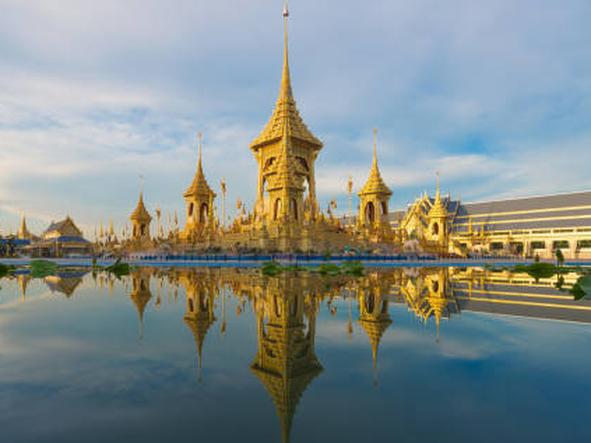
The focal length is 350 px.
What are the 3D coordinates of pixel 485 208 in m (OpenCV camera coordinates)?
(36.52, -2.19, 68.74)

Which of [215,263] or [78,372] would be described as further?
[215,263]

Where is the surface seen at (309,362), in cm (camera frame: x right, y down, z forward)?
(11, 119, 289)

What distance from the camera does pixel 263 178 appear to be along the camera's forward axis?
144ft

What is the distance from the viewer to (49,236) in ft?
224

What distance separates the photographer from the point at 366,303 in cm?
603

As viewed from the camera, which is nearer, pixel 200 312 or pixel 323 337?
pixel 323 337

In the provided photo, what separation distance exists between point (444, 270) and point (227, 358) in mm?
18330

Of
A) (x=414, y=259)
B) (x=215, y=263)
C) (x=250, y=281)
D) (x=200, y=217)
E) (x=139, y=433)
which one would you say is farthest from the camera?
(x=200, y=217)

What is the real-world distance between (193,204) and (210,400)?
4740cm

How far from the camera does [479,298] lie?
7018 mm

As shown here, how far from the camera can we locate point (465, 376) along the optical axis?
2.61 metres

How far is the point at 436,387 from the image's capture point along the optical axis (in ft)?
7.78

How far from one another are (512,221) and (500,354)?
2808 inches

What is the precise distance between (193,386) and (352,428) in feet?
3.73

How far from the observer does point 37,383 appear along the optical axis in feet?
7.66

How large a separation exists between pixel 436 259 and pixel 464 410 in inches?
1374

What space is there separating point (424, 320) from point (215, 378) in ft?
10.4

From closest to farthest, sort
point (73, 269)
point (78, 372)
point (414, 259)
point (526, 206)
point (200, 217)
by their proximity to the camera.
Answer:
point (78, 372) → point (73, 269) → point (414, 259) → point (200, 217) → point (526, 206)

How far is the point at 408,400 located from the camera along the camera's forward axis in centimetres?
214

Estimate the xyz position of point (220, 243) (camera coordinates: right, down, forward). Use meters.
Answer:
(-8.02, 2.47, 36.64)

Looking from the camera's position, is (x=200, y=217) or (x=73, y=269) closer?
(x=73, y=269)

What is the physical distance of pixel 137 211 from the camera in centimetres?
5043
